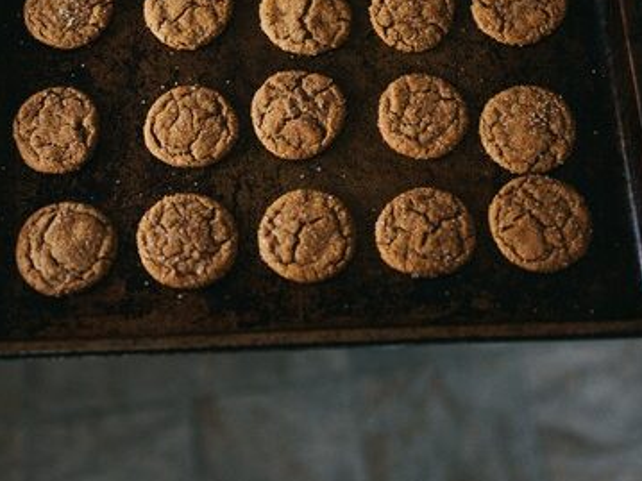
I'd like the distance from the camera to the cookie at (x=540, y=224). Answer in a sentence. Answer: The distance from the camera to the cookie at (x=540, y=224) is 90.9 cm.
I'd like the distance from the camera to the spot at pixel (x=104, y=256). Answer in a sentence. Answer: The distance from the camera to the spot at pixel (x=104, y=256) is 91.2 cm.
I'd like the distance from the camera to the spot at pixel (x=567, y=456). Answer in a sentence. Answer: The distance from the camera to the spot at pixel (x=567, y=456) is 123.8 cm.
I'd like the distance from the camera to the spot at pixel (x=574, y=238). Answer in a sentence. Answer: The distance from the camera to the spot at pixel (x=574, y=238) is 91.1 cm.
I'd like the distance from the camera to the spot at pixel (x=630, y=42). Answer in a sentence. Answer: The distance from the camera to the spot at pixel (x=630, y=42) is 93.2 cm.
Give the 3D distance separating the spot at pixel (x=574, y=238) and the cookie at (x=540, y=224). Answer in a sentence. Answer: The distance from the spot at pixel (x=574, y=238) to the cookie at (x=540, y=224) is 2.2 cm.
